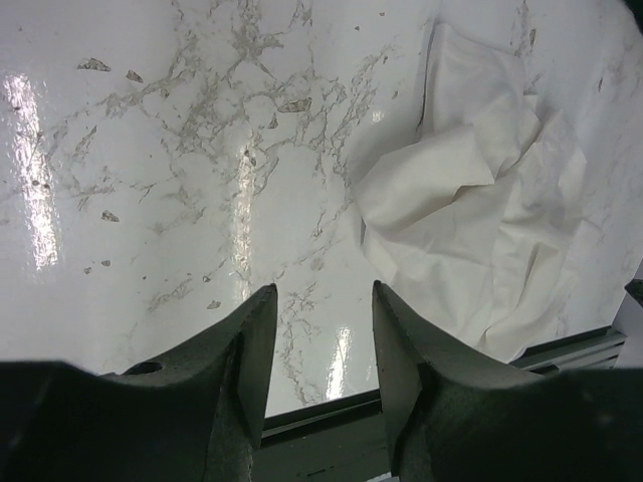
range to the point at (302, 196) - 31.6 centimetres
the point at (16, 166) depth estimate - 22.6 centimetres
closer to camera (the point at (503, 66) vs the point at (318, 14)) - The point at (318, 14)
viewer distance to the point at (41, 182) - 23.4 centimetres
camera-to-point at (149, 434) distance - 5.1 centimetres
